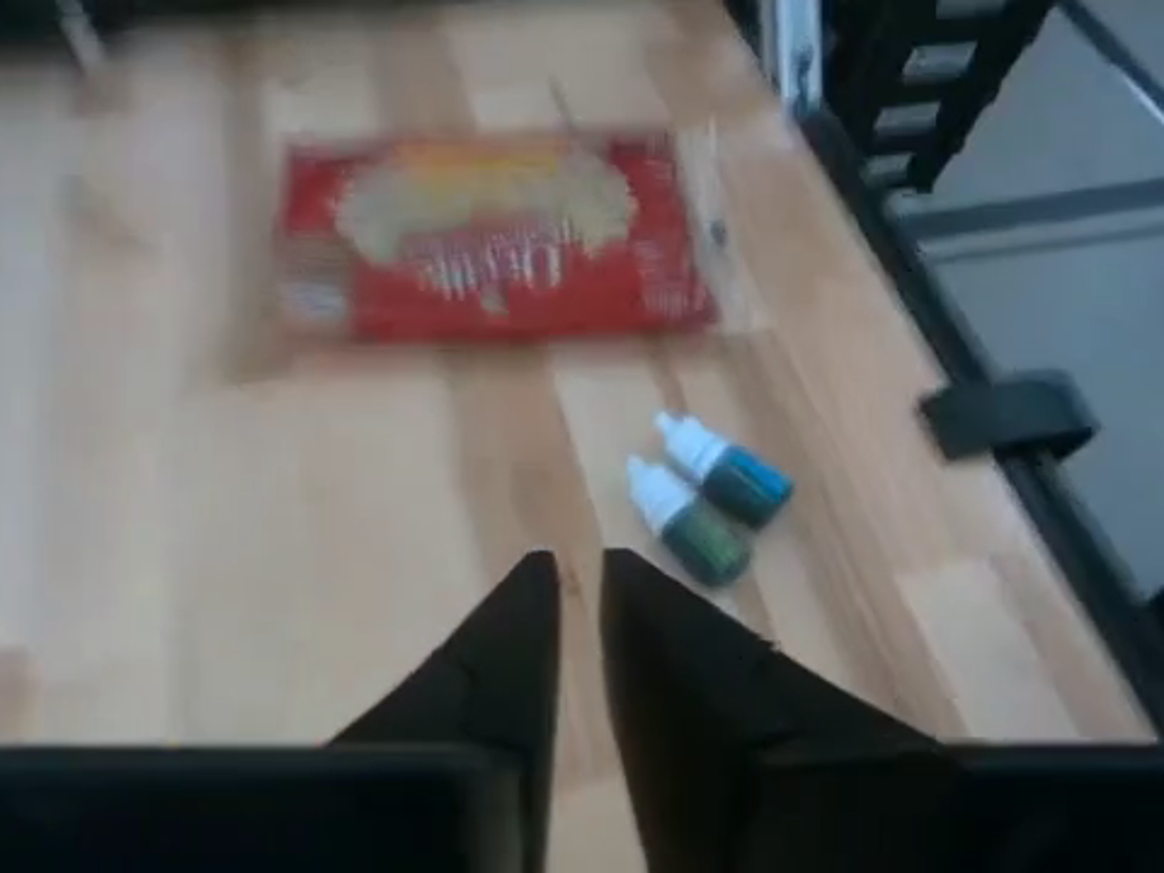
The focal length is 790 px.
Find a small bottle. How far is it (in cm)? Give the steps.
Location: (694, 532)
Opposite edges: (629, 469), (735, 575)
Apparent span = sqrt((735 - 629)**2 + (575 - 469)**2) = 150 px
Real span ~ 4.9 cm
Depth = focal length * real span / apparent span = 790 * 4.9 / 150 = 25.8 cm
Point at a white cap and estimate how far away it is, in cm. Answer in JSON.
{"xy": [694, 447], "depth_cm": 26.2}
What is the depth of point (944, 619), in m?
0.243
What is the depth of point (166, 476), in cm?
26.0
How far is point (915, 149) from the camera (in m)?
0.549
